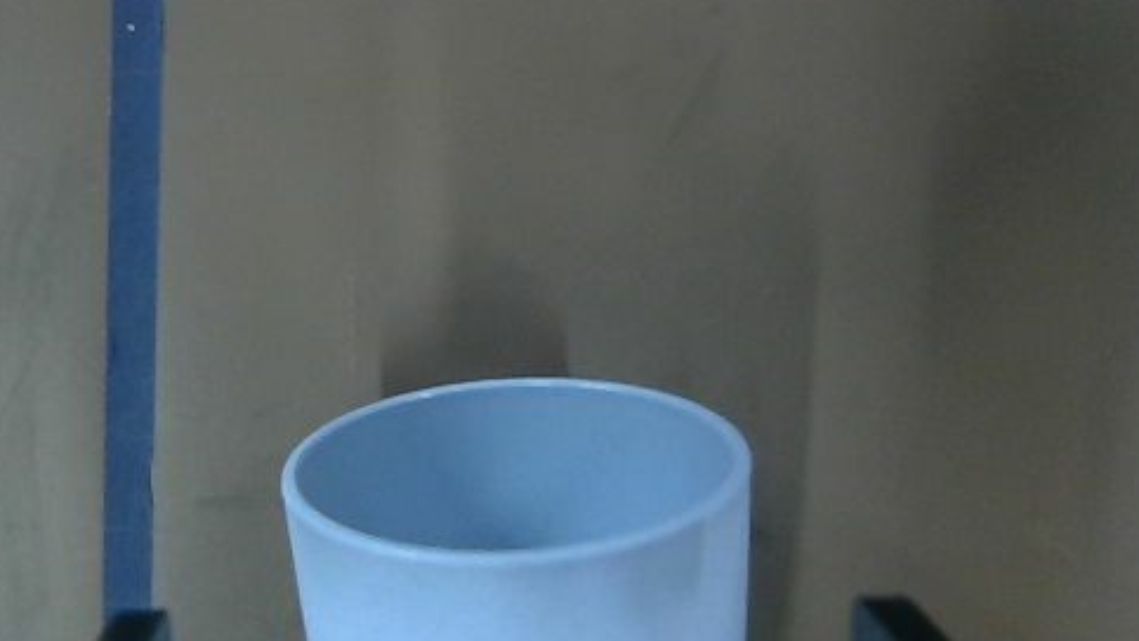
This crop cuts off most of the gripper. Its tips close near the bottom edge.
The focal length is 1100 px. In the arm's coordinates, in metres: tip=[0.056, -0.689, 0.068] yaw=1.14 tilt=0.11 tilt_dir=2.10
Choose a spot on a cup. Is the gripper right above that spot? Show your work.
Cup: at (517, 609)
Where the gripper would land: (503, 626)
Offset right in the picture ≈ 0.001 m
Offset up in the picture ≈ 0.005 m
Picture right, in the arm's axes = (cos(yaw), sin(yaw)) = (cos(1.14), sin(1.14)) = (0.418, 0.909)
Picture up, in the arm's axes = (-sin(yaw), cos(yaw)) = (-0.909, 0.418)
Move = offset right × picture right + offset up × picture up = 0.001 × (0.418, 0.909) + 0.005 × (-0.909, 0.418) = (-0.004, 0.003) m
Goal = tip + move = (0.056, -0.689) + (-0.004, 0.003) = (0.052, -0.686) m
Distance to move = √((-0.004)² + 0.003²) = 0.005 m
Lined up (within 0.02 m)? 0.005 < 0.02, so yes
